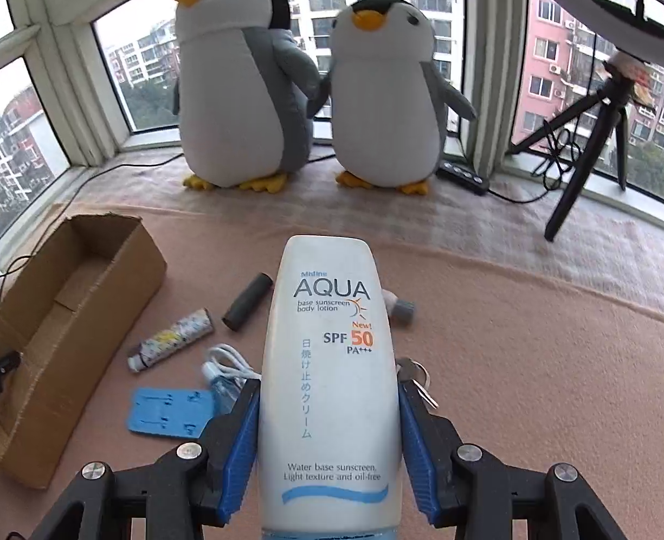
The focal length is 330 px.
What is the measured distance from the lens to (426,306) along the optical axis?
25.6cm

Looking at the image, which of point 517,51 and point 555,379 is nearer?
point 555,379

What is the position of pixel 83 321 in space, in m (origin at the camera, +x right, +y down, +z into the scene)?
(-0.192, 0.035, 0.205)

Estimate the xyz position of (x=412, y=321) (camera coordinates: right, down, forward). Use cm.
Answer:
(6.1, 3.9, 24.8)

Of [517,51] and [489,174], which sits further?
[489,174]

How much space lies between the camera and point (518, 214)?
0.33 metres

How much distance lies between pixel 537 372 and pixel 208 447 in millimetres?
227

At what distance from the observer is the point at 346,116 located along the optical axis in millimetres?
319

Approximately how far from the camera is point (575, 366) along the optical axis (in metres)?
0.20

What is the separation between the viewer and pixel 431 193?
35.8 cm

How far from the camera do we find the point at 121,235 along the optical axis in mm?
295

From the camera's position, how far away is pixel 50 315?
28.7 centimetres

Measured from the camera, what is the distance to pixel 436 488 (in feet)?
0.21

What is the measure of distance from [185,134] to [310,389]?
0.39 metres

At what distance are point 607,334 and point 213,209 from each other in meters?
0.44

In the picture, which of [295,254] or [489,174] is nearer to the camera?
[295,254]

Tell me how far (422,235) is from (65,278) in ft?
1.36

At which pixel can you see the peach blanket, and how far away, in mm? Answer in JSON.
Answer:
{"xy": [571, 385], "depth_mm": 193}
